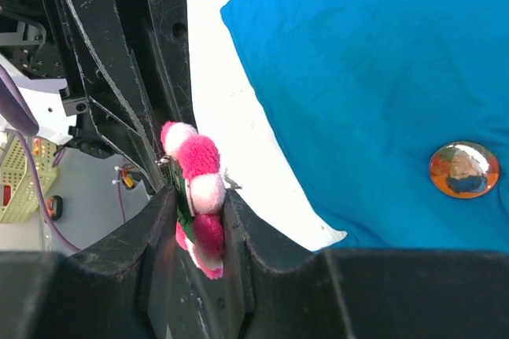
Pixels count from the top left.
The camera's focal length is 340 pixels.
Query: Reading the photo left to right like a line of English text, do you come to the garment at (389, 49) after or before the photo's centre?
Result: After
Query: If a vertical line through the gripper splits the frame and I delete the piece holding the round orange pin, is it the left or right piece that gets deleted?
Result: Right
